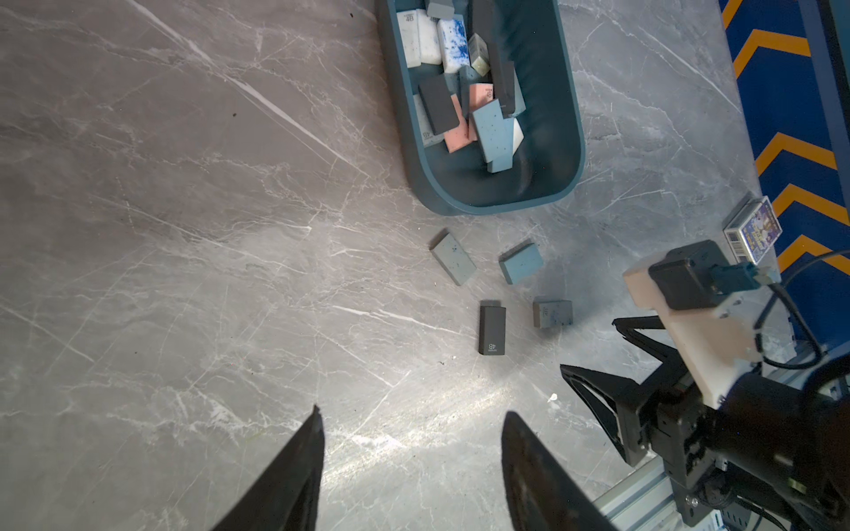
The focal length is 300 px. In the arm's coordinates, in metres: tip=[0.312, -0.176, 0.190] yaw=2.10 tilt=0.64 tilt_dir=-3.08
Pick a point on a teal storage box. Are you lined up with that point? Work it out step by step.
Teal storage box: at (577, 151)
Going straight down, the gripper lands at: (351, 342)
Gap right in the image ≈ 0.194 m
Gap up in the image ≈ 0.159 m
Image right, in the arm's axes = (cos(yaw), sin(yaw)) = (cos(2.10), sin(2.10)) = (-0.505, 0.863)
Image up, in the arm's axes = (-sin(yaw), cos(yaw)) = (-0.863, -0.505)
Move = gap right · image right + gap up · image up = 0.194 · (-0.505, 0.863) + 0.159 · (-0.863, -0.505) = (-0.235, 0.087) m
New position = tip + move = (0.312, -0.176) + (-0.235, 0.087) = (0.077, -0.089) m
Distance to move = √((-0.235)² + 0.087²) = 0.251 m
Lined up (within 0.02 m)? 0.251 ≥ 0.02, so no
